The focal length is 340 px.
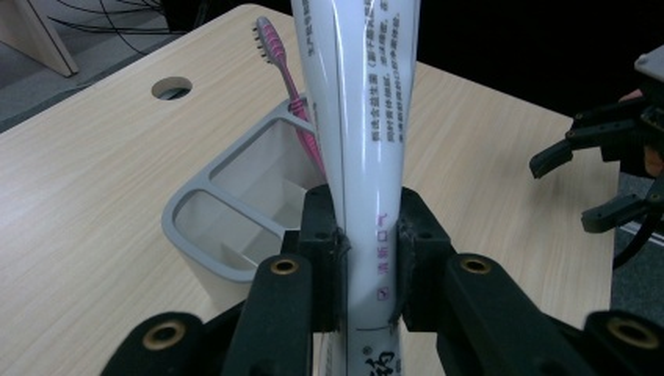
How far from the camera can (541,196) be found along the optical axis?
360mm

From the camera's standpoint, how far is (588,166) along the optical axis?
1.288ft

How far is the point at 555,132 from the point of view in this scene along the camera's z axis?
0.426 meters

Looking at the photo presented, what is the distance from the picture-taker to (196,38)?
0.502 m

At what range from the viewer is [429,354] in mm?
254

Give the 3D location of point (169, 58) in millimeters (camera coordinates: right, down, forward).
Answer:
(-224, -179, 466)

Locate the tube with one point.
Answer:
(368, 133)

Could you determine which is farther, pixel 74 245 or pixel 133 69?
pixel 133 69

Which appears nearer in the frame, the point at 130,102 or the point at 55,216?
the point at 55,216

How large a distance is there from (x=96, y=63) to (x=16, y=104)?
1.086ft

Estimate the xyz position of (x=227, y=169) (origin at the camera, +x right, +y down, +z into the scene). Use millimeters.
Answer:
(-67, -12, 219)

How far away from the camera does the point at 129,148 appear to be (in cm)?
36.2

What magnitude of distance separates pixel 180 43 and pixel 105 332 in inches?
15.90

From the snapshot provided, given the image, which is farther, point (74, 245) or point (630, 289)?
point (630, 289)

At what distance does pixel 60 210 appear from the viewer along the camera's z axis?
0.309m

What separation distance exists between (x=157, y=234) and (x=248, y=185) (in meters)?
0.117

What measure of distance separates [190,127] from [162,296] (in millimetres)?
198

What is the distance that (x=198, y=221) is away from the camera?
0.203 meters
